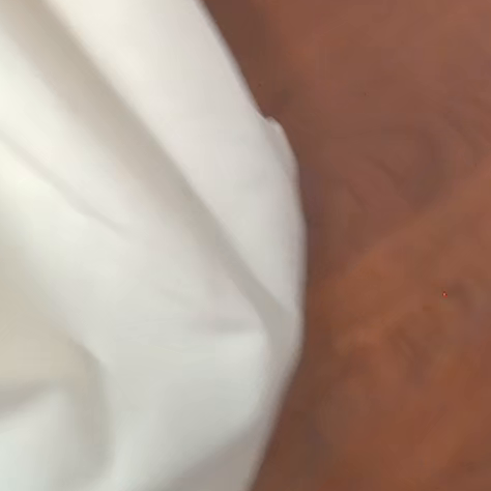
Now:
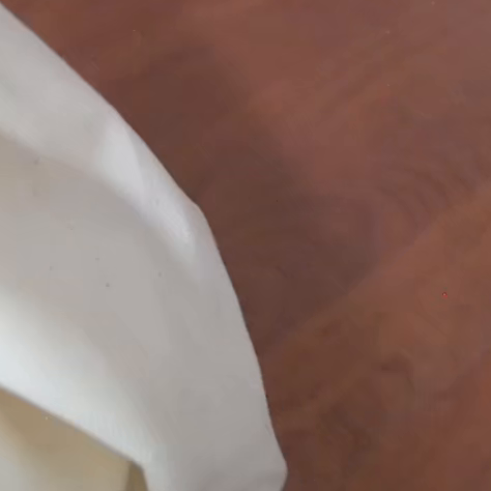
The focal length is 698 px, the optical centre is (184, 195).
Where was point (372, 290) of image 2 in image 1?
[436, 218]
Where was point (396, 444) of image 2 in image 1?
[453, 362]
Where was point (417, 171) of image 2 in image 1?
[483, 104]
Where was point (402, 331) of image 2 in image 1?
[462, 258]
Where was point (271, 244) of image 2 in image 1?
[345, 168]
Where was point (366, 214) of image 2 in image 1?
[433, 144]
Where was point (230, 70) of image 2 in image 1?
out of view
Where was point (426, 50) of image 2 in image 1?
out of view
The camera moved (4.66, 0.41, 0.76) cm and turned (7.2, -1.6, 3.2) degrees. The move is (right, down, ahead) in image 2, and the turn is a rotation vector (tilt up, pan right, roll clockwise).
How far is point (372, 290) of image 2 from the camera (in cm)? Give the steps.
In image 1: (436, 218)
Lens distortion: small, but non-square pixels can throw off triangulation
Depth by eye ≈ 32.6 cm
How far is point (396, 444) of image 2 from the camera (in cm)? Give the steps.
In image 1: (453, 362)
Lens distortion: small, but non-square pixels can throw off triangulation
Depth by eye ≈ 29.7 cm
